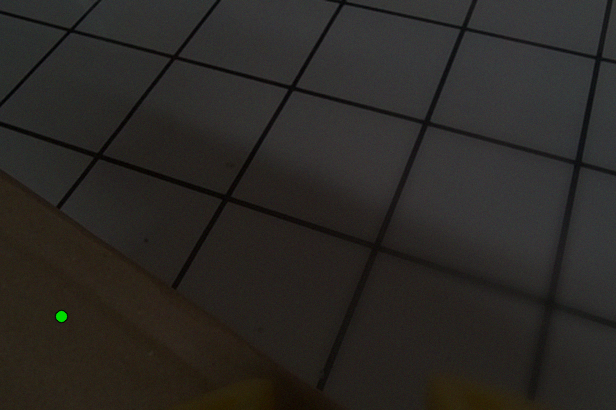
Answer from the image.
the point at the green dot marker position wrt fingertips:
left 67 mm / up 0 mm / forward 26 mm
